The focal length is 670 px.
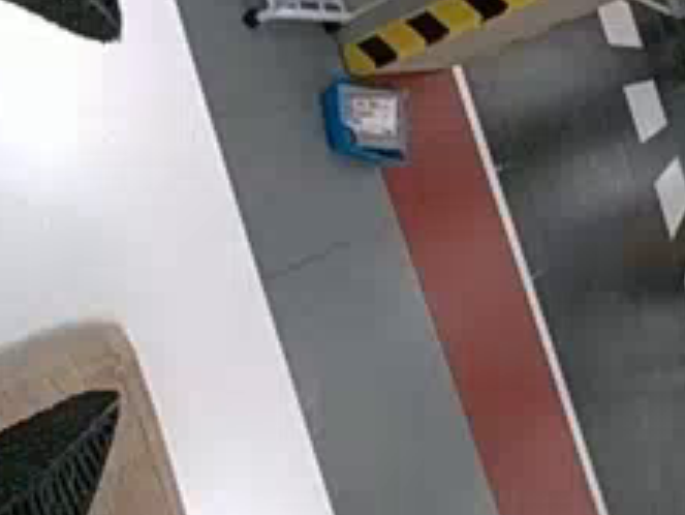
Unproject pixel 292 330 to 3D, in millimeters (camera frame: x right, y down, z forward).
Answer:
(-116, 175, 1655)

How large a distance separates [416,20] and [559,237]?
6.120 ft

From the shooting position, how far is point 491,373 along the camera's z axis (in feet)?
8.082

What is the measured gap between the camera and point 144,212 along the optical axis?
387 millimetres

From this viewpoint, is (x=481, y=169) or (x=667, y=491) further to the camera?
(x=667, y=491)

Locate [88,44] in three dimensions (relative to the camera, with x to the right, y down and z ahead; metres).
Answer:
(-0.143, -0.120, 0.381)

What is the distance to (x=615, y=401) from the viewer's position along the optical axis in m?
3.572

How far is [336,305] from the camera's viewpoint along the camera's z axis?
5.972 ft

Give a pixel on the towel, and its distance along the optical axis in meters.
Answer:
[153, 488], 0.352 meters

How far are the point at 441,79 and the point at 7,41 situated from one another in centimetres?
253.0

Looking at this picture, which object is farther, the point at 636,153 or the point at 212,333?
the point at 636,153

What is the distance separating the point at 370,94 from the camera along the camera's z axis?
1.982 metres

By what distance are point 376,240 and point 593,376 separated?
6.261 ft

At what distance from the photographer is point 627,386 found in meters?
3.819

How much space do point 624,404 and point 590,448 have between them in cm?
71.4

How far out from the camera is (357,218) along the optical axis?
6.549 ft

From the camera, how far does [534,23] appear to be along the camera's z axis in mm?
2311

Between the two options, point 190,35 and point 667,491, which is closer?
point 190,35
